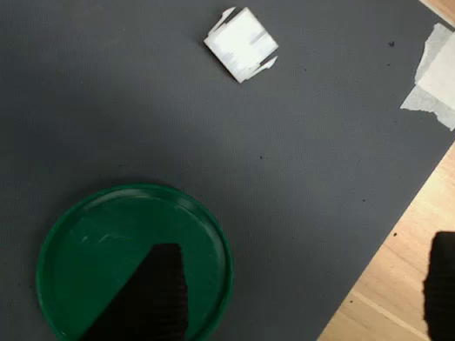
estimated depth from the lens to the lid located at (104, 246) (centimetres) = 25
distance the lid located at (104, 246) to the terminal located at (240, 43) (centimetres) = 11
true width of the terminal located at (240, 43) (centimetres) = 3
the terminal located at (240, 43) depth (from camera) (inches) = 9
